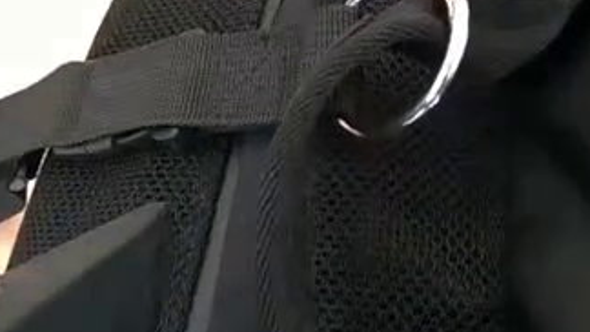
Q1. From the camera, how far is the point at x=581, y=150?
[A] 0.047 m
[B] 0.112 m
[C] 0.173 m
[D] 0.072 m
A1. [B] 0.112 m

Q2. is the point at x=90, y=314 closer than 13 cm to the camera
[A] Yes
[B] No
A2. [A] Yes

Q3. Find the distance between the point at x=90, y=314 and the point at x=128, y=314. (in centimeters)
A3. 1.1 cm.

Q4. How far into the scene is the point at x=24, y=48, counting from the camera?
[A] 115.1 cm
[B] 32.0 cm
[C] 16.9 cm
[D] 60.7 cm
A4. [B] 32.0 cm

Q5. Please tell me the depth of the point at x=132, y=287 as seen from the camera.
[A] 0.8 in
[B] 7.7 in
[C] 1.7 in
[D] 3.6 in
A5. [D] 3.6 in

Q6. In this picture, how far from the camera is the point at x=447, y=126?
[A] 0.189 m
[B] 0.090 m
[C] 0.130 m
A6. [C] 0.130 m

